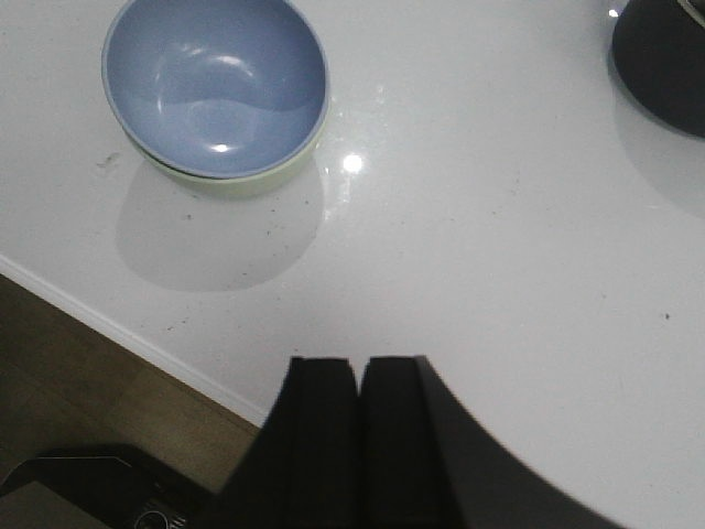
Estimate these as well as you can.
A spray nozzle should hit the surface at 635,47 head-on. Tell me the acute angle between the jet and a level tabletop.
4 deg

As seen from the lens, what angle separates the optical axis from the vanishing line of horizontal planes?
67 deg

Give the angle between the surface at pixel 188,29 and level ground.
81 deg

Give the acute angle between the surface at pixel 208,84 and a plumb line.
53 deg

